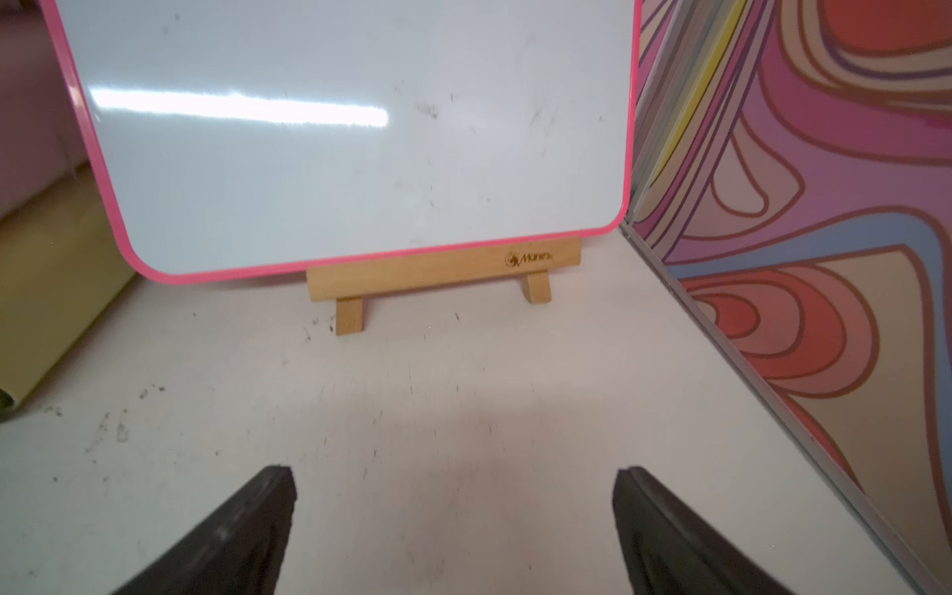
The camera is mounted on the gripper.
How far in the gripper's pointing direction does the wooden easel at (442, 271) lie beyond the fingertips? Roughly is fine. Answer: 15 centimeters
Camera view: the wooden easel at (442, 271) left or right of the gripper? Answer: Left
